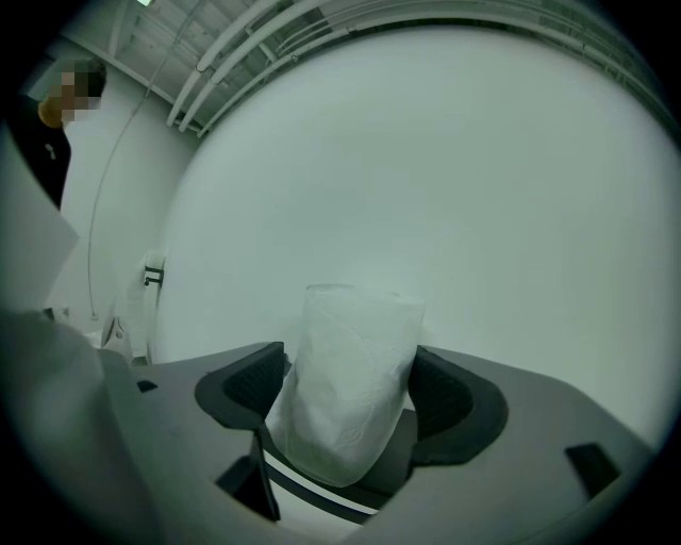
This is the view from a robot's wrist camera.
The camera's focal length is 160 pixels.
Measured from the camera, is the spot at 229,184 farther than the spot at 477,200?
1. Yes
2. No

1

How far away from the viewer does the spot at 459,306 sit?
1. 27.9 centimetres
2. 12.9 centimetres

2

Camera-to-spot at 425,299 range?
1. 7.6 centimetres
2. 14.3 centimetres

2

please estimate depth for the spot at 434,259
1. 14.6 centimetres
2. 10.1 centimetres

1

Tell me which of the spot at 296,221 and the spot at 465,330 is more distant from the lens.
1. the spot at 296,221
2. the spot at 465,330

1

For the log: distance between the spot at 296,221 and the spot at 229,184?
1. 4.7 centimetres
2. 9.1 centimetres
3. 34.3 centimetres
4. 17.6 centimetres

3

